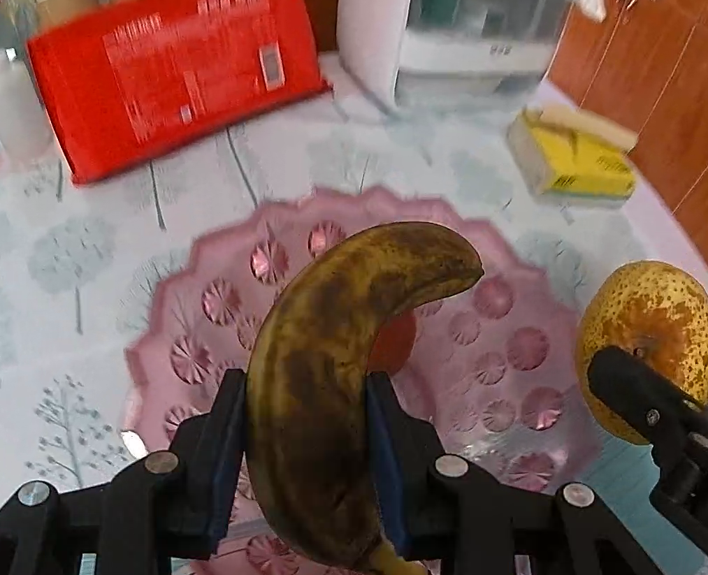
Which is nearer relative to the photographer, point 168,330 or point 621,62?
point 168,330

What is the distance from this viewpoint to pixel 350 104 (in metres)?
0.463

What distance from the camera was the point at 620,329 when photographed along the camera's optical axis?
134 mm

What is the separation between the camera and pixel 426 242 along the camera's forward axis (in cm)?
15.0

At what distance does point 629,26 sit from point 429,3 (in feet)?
5.766

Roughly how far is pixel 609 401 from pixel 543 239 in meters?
0.296

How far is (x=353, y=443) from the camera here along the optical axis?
10.6 cm

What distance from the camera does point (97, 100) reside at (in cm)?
29.5

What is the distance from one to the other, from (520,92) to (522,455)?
45.0 centimetres

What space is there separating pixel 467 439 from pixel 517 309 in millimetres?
93

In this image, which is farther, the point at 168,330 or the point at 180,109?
the point at 180,109

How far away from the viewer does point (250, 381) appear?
0.359 feet

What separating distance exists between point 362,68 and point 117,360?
393 millimetres

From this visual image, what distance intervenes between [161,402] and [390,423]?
0.159 metres

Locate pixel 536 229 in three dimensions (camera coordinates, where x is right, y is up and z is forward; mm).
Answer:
(182, 55, 396)

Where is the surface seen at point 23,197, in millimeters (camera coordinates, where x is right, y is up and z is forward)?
(-330, 91, 332)

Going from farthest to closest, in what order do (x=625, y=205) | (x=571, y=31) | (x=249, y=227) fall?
(x=571, y=31) → (x=625, y=205) → (x=249, y=227)

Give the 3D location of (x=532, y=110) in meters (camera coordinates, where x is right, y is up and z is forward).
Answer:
(0.192, 0.181, 0.397)

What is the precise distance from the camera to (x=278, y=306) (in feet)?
0.390

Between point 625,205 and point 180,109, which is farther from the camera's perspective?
point 625,205

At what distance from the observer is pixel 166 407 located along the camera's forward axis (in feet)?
0.686

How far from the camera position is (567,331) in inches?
10.16

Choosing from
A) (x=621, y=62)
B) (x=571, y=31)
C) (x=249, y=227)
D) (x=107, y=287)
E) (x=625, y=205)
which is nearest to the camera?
(x=249, y=227)
